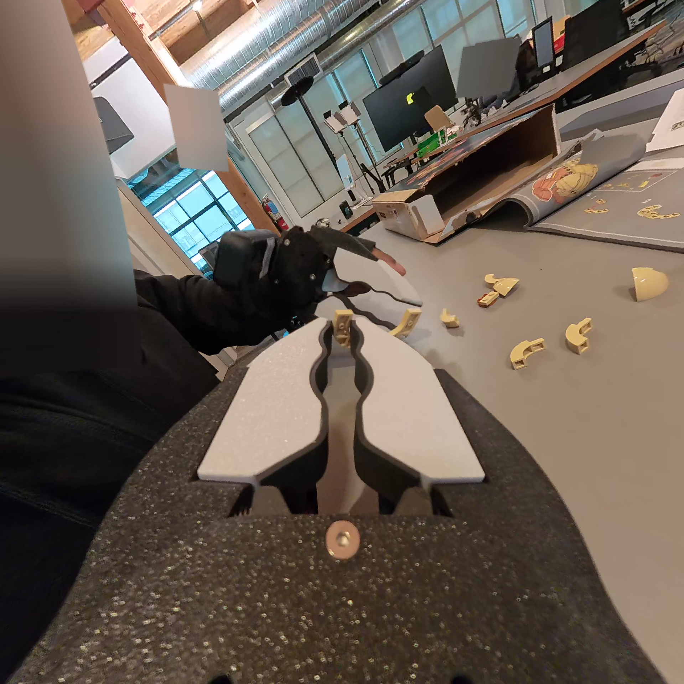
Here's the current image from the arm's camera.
1. I'm wondering how far point (615, 187) is from point (639, 495). Report lengths in centimeters. Just the number.
32.6
2. Is point (473, 163) nearer to the point the photo was taken from than point (285, 66)? (yes/no)
yes
3. Find the distance between point (402, 89) and point (285, 66). Report lengths in centimeters. Just the number.
181.8
4. Compute the depth of point (615, 187) in camera coordinates. Report lengths in centimeters. Just the number.
29.5
